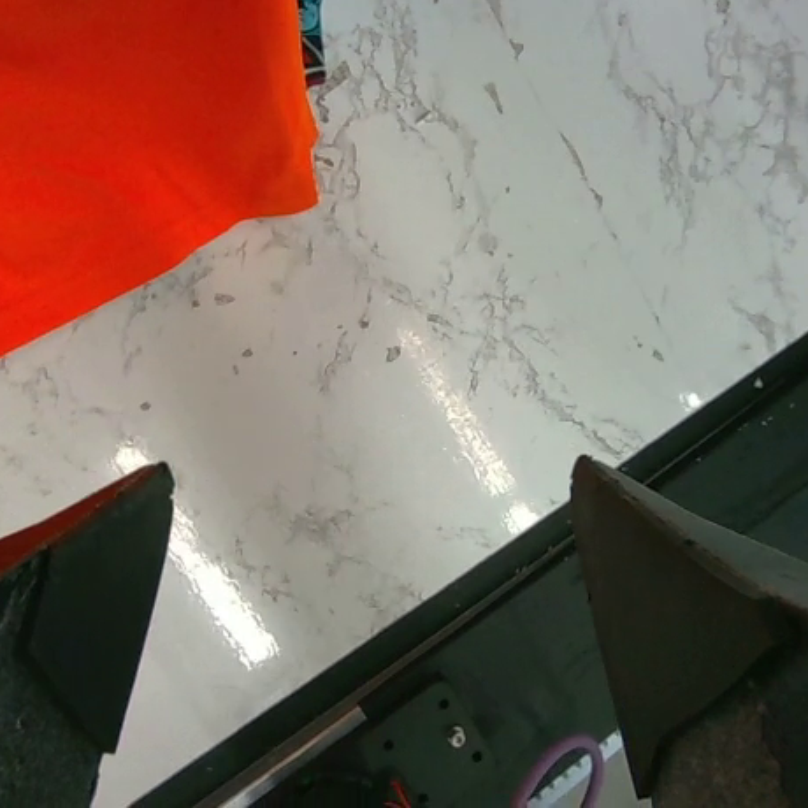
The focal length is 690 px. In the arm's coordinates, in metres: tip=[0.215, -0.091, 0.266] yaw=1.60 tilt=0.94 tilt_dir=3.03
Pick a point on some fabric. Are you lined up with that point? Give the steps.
Fabric: pixel (311, 13)
Spot straight below the gripper: (291, 442)
Offset right in the image: about 0.010 m
Offset up in the image: about 0.250 m
Image right, in the arm's axes = (cos(yaw), sin(yaw)) = (cos(1.60), sin(1.60)) = (-0.029, 1.000)
Image up, in the arm's axes = (-sin(yaw), cos(yaw)) = (-1.000, -0.029)
Move = offset right * image right + offset up * image up = 0.010 * (-0.029, 1.000) + 0.250 * (-1.000, -0.029) = (-0.250, 0.003) m
Target = tip + move = (0.215, -0.091) + (-0.250, 0.003) = (-0.035, -0.088) m
Length of the move = sqrt((-0.250)^2 + 0.003^2) = 0.250 m
Lined up (within 0.02 m)? 0.250 >= 0.02, so no
